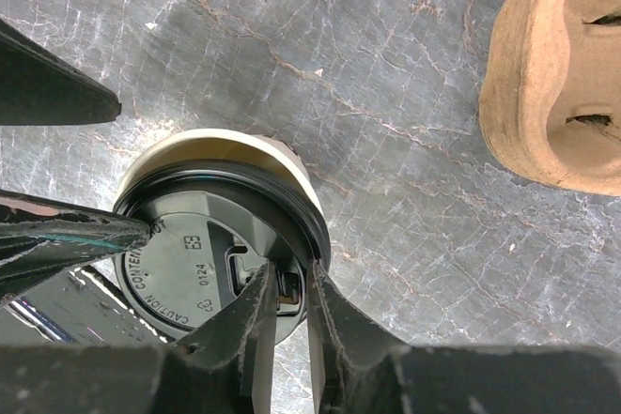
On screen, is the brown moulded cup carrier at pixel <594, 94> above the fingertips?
yes

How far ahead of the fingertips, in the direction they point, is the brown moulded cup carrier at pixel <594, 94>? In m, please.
0.093

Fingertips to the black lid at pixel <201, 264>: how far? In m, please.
0.037

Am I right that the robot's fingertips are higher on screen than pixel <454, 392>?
yes

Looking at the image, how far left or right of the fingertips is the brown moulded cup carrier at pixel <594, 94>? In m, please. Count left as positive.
-0.148

